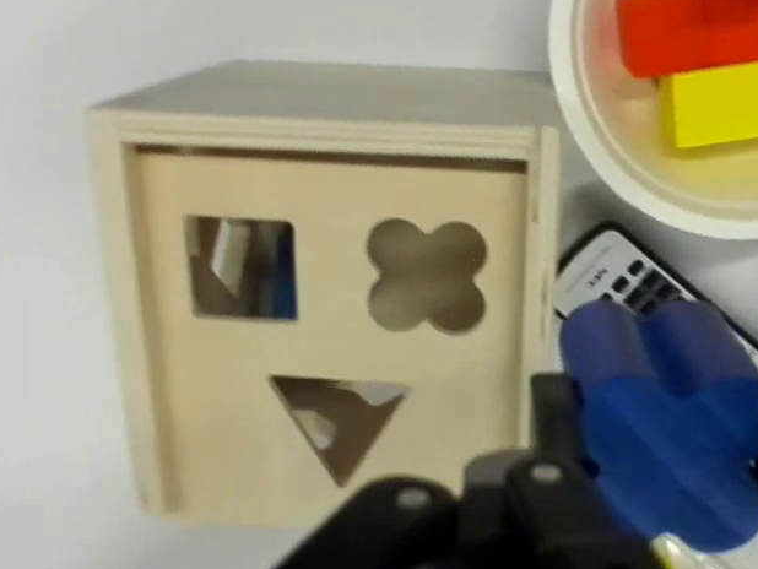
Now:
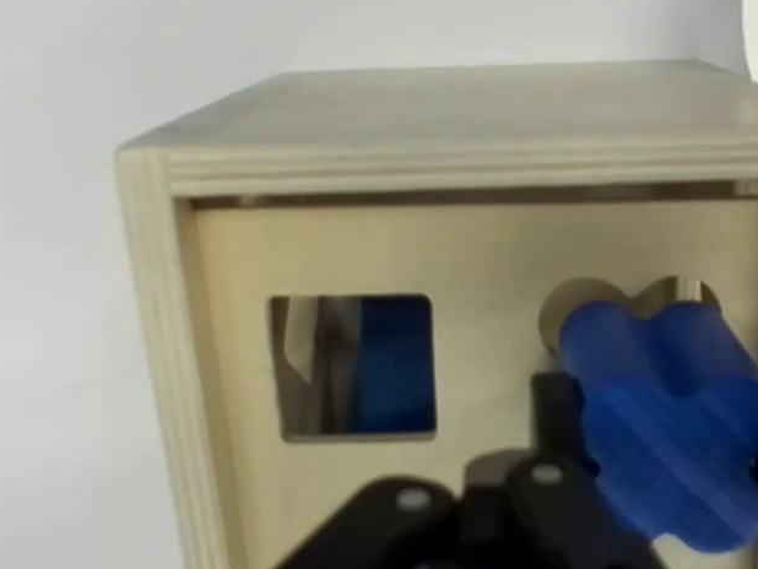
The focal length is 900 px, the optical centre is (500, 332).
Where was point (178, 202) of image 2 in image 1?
[126, 146]
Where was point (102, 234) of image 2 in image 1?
[87, 178]
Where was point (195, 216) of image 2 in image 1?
[139, 157]
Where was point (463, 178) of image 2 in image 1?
[309, 144]
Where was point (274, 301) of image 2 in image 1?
[190, 219]
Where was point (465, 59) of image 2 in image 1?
[370, 62]
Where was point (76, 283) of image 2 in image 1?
[65, 215]
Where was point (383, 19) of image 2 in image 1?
[309, 27]
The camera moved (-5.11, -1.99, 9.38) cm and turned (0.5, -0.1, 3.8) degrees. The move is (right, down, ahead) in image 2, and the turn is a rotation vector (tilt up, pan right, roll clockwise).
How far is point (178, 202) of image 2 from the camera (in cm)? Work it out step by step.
Match in image 1: (126, 146)
Lens distortion: small
Without the rotation = (126, 146) rotated by (-0.5, 0.1, -3.8) degrees = (117, 179)
Shift in x = 117 - 178 = -61 px
Pixels from centre = 117 - 500 = -383 px
Depth = (focal length * move right - pixels from centre * move ahead) / shift = (900 * (-5.11) - (-383) * 9.38) / (-61) = (-4599 - (-3592.54)) / (-61) = -1006.46 / (-61) = 16.5 cm
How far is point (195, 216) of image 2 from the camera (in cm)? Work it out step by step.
Match in image 1: (139, 157)
Lens distortion: small
Without the rotation = (139, 157) rotated by (-0.5, 0.1, -3.8) degrees = (131, 189)
Shift in x = 131 - 195 = -64 px
Pixels from centre = 131 - 500 = -369 px
Depth = (focal length * move right - pixels from centre * move ahead) / shift = (900 * (-5.11) - (-369) * 9.38) / (-64) = (-4599 - (-3461.22)) / (-64) = -1137.78 / (-64) = 17.8 cm
